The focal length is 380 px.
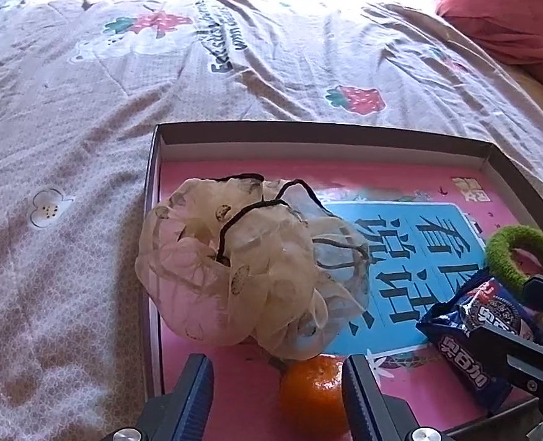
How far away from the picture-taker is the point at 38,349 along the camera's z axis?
0.521ft

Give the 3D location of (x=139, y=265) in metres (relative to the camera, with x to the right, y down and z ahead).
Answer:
(-0.056, 0.018, 0.157)

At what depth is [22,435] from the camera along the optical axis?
12.8cm

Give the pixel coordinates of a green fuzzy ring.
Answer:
(526, 256)

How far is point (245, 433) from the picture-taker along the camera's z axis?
14.7 centimetres

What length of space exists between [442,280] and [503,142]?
0.268 metres

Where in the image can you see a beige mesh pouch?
(250,262)

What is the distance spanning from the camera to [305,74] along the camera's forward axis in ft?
1.329

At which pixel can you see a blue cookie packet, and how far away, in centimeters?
(494,306), 18.3 centimeters

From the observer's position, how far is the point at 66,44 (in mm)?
389

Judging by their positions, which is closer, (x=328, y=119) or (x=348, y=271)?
(x=348, y=271)

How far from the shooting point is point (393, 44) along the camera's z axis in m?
0.524

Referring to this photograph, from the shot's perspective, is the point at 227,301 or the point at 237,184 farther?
the point at 237,184

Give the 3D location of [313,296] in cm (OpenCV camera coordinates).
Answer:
(1.6, 2.8, 13.8)

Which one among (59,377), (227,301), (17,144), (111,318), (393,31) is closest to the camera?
(227,301)

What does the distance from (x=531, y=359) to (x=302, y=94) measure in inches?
12.58

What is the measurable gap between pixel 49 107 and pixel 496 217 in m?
0.402

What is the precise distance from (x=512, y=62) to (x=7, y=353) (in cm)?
94.5

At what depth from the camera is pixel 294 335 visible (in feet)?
0.447

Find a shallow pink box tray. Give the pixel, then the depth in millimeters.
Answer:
(495, 151), 317 millimeters

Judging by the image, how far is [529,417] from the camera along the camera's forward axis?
0.162 m
